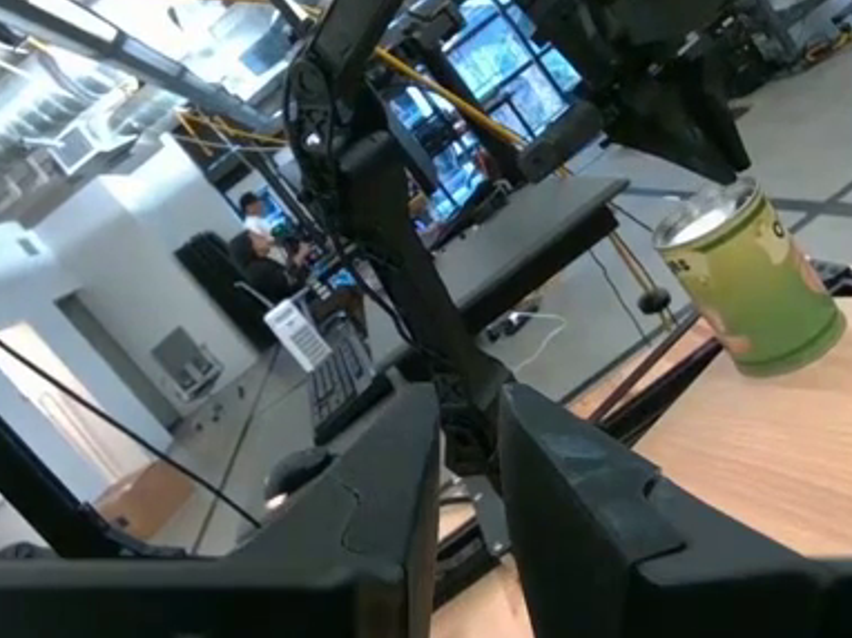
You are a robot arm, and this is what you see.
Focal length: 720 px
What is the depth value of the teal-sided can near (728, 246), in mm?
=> Roughly 403 mm.
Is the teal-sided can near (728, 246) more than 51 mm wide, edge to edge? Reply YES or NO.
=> YES
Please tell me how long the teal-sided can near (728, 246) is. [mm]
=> It's about 115 mm long.
